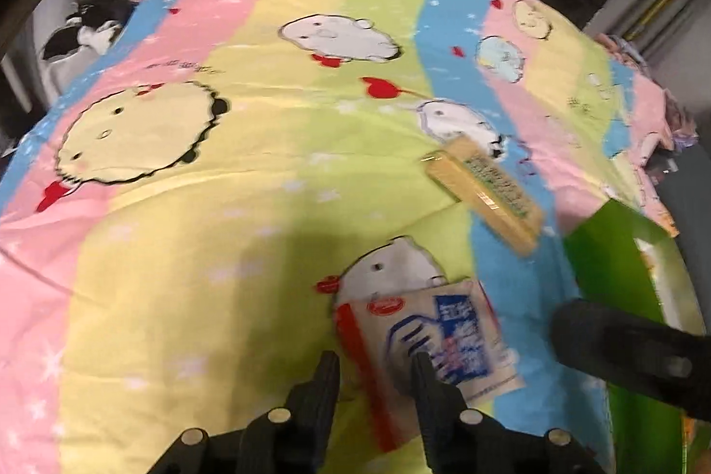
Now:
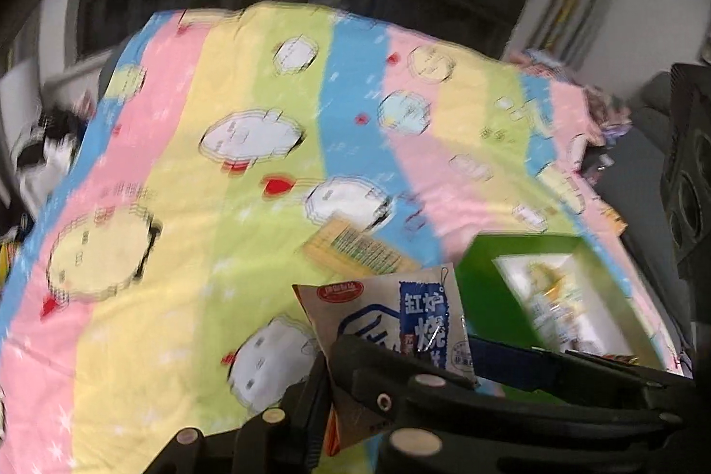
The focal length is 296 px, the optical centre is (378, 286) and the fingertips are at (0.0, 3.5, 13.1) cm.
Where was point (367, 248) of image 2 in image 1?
[501, 178]
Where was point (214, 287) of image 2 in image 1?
[305, 183]
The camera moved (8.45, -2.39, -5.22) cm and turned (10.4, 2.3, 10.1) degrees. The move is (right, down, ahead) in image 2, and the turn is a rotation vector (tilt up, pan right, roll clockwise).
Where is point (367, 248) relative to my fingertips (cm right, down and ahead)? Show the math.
In image 1: (501, 178)
Lens distortion: too large to triangulate
Estimated depth: about 27.8 cm
Right of the camera = (x - centre x) * depth / focal length = (367 - 378) * 27.8 / 296 = -1.0 cm
Down from the camera = (y - centre y) * depth / focal length = (248 - 286) * 27.8 / 296 = -3.6 cm
From the fingertips = (right, down, depth) - fingertips = (-1.0, -3.6, 27.8) - (0.0, 3.5, 13.1) = (-1.0, -7.1, 14.7) cm
Between the fingers? no
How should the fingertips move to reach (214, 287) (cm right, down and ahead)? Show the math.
In image 1: (305, 183)
Lens distortion: too large to triangulate
Estimated depth: about 23.3 cm
Right of the camera: about -14.6 cm
Down from the camera: about 0.1 cm
From the fingertips = (right, down, depth) - fingertips = (-14.6, 0.1, 23.3) - (0.0, 3.5, 13.1) = (-14.6, -3.4, 10.2) cm
Between the fingers? no
